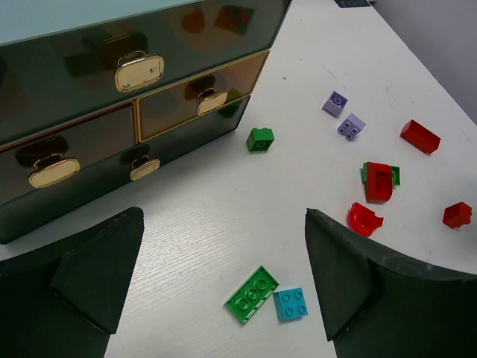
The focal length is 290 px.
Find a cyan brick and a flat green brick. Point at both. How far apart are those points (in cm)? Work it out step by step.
Cyan brick: pixel (291, 303), depth ≈ 34.4 cm
Flat green brick: pixel (252, 294), depth ≈ 34.8 cm
Gap in the image plane ≈ 4.6 cm
Depth gap = 34.8 - 34.4 = 0.4 cm
Straight-line distance = √(gap in the image plane² + depth gap²) = √(4.6² + 0.4²) = 4.6 cm
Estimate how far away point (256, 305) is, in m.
0.34
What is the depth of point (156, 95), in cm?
26.4
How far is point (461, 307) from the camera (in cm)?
4.9
